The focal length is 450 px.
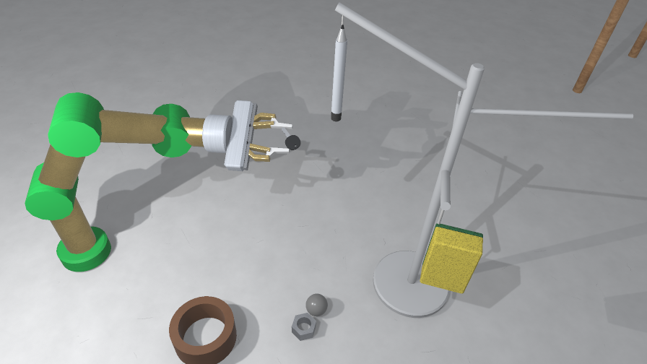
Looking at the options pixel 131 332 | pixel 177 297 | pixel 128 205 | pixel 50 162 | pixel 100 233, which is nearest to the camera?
pixel 50 162

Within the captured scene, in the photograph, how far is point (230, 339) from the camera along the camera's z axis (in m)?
0.743

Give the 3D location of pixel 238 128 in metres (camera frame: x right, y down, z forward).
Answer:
(-0.155, -0.098, 0.821)

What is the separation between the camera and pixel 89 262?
2.790ft

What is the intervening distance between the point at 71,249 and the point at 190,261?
218 millimetres

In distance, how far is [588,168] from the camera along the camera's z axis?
44.82 inches

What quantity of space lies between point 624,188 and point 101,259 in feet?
3.891

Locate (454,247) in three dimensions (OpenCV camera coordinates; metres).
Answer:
(0.170, 0.085, 0.583)

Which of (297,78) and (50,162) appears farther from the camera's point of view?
(297,78)

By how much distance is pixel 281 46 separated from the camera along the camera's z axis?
1.532 m

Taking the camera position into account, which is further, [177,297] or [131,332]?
[177,297]

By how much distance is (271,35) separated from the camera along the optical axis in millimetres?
1589

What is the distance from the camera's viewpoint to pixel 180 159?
110.4 centimetres

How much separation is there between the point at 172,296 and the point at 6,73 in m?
1.001

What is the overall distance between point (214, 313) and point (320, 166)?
1.486 feet

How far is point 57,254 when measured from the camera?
2.795 feet

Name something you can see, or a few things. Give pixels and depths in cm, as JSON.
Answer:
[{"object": "key", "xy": [291, 140], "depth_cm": 82.0}, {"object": "ball", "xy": [316, 305], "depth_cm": 79.1}, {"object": "sponge", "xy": [451, 258], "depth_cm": 59.7}, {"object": "nut", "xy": [302, 333], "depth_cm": 77.0}]

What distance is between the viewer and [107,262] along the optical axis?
2.891 ft
